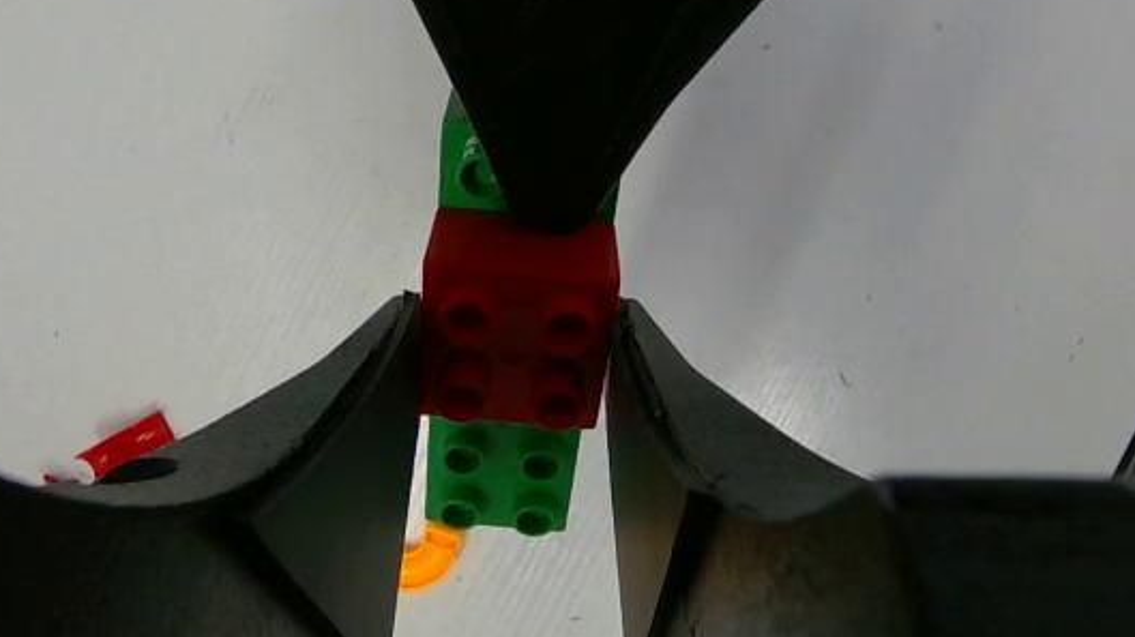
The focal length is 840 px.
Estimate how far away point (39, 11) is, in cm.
36.8
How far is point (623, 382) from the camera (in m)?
0.112
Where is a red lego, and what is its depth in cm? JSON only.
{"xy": [520, 303], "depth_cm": 13.3}
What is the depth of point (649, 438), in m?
0.089
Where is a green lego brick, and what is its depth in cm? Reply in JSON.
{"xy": [496, 475], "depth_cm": 16.6}
